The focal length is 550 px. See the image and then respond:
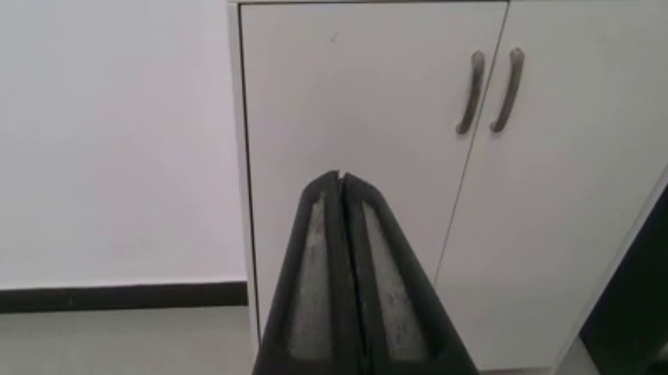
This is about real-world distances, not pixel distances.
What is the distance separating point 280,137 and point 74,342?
727 mm

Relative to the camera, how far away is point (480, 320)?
2.606 ft

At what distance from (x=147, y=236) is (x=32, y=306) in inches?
11.89

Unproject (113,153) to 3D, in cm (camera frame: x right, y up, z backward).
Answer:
(-34.3, 5.2, -84.1)

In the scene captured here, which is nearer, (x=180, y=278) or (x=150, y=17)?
(x=150, y=17)

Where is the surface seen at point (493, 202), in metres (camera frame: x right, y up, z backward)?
(0.178, -0.018, -0.640)

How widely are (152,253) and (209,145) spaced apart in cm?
26.6

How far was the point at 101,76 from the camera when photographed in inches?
29.94

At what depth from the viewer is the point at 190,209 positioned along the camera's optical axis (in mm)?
933

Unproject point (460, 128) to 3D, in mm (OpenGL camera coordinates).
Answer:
(122, 57, -558)

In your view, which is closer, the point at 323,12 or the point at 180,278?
the point at 323,12

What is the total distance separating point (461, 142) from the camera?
22.70 inches

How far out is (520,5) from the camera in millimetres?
493

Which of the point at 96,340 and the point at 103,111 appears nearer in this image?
the point at 103,111

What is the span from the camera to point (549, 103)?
56.3 cm

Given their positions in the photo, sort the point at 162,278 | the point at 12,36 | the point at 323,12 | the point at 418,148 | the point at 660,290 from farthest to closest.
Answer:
the point at 162,278 → the point at 660,290 → the point at 12,36 → the point at 418,148 → the point at 323,12

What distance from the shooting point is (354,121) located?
0.54 metres

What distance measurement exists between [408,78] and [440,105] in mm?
48

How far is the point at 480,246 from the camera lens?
687 mm

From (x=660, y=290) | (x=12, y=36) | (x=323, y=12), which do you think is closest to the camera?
(x=323, y=12)

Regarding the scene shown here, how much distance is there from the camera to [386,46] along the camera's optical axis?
1.616 feet

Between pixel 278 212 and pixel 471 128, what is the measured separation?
0.711ft

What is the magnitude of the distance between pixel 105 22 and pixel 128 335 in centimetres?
59.4
